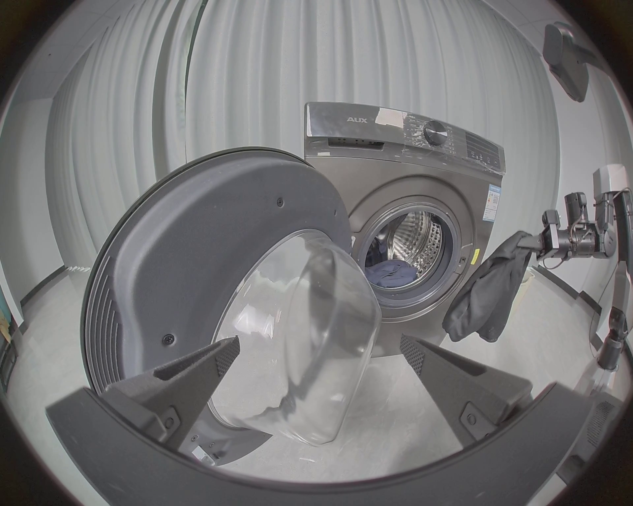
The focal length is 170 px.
Query: What is the depth value of point (402, 147) (cm)?
Result: Approx. 31.6 cm
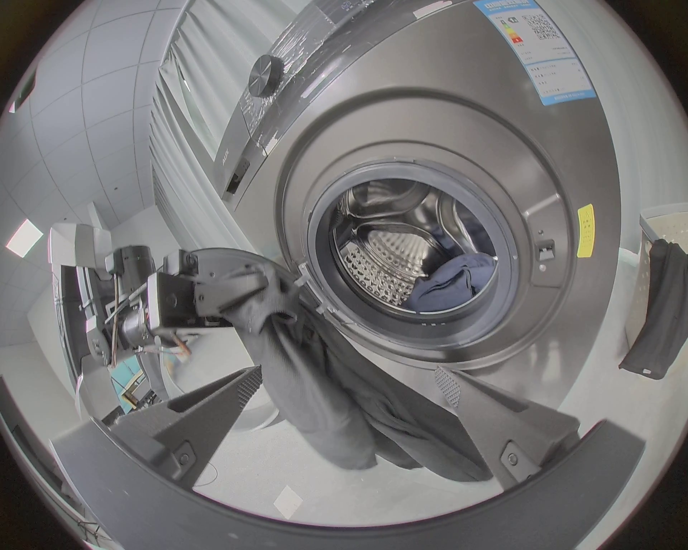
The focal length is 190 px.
Query: What is the depth value of point (204, 128) (cm)?
Result: Approx. 92.3 cm
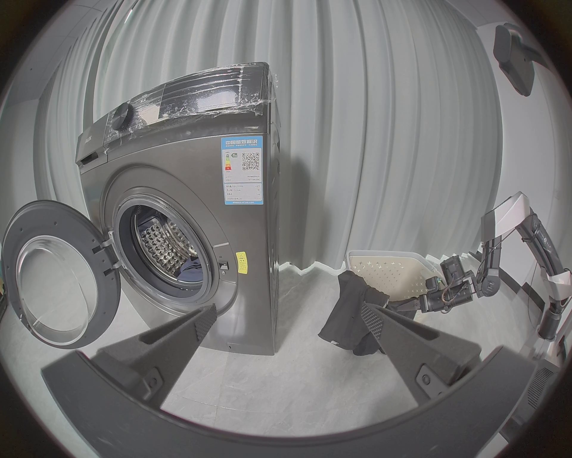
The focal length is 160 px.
Query: What is the depth value of point (424, 222) (cm)?
Result: Approx. 94.3 cm
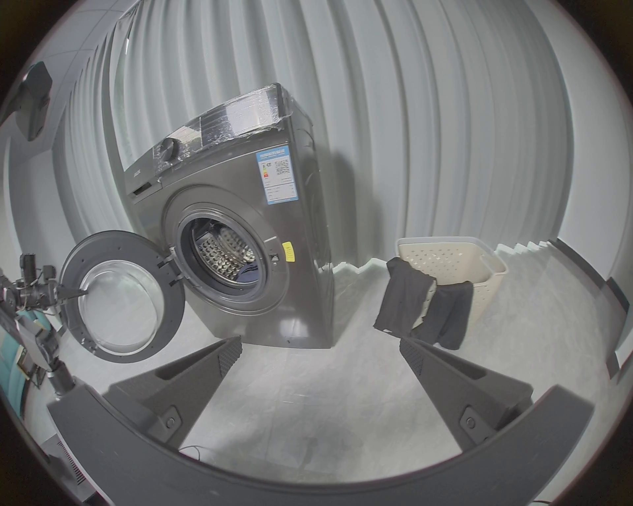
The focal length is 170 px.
Query: What is the depth value of point (438, 151) (cm)?
Result: Approx. 70.3 cm
